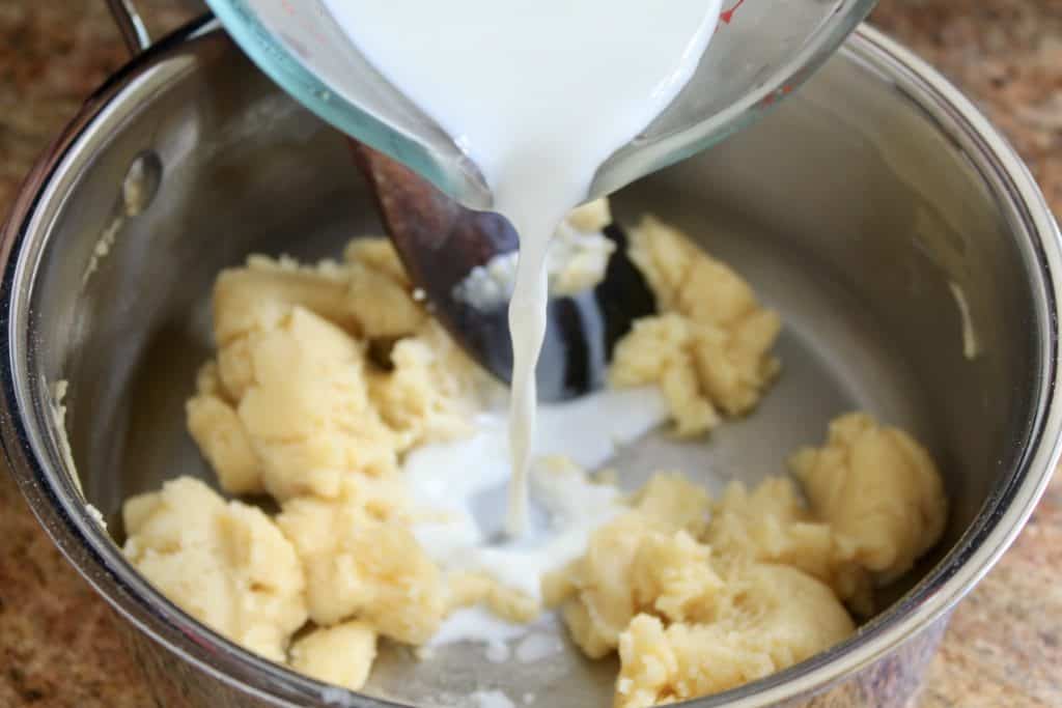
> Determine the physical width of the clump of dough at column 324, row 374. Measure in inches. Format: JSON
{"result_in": 2.2}
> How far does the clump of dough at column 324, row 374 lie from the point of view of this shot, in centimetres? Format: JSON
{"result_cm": 42.2}
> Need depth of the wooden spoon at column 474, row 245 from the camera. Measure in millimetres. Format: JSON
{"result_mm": 435}
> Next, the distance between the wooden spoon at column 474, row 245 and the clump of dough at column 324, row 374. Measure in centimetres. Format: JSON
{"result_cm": 4.3}
